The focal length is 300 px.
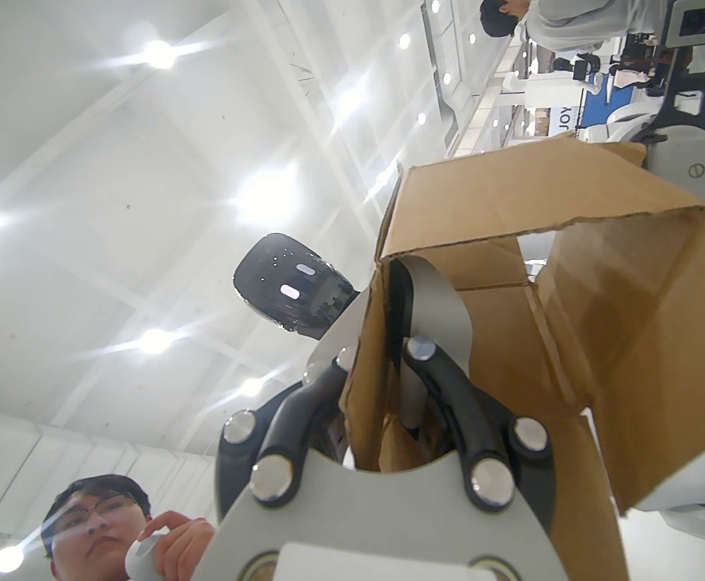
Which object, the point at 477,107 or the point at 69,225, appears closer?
the point at 69,225

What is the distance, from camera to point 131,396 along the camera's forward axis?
3.446m

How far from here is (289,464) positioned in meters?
0.065

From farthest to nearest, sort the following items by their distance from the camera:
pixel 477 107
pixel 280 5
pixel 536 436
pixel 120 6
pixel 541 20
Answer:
pixel 477 107 → pixel 280 5 → pixel 120 6 → pixel 541 20 → pixel 536 436

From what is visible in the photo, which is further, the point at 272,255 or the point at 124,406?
the point at 124,406

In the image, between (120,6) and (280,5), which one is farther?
(280,5)

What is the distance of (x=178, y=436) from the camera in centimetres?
390.0

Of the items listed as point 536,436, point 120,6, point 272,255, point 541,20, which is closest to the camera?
point 536,436

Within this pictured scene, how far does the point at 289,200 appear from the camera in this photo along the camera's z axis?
3895mm

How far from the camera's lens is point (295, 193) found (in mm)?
3910

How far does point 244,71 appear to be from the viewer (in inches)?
123.72

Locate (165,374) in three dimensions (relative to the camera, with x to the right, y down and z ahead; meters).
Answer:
(-2.141, 0.968, 3.607)

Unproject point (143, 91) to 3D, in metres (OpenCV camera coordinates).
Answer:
(-1.938, -1.848, 2.703)

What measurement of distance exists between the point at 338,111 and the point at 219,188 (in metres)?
1.982

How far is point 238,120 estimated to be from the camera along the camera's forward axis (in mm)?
3267

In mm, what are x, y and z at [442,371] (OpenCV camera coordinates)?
(25, 22, 81)

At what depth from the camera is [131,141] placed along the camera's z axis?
109.25 inches

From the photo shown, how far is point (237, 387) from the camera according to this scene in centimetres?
416.2

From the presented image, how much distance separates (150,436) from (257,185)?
328.2 cm

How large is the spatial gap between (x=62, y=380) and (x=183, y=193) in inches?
88.72

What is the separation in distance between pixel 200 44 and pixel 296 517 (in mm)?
4010

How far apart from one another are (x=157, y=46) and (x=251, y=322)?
3.060 meters

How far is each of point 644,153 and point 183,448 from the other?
16.222 feet
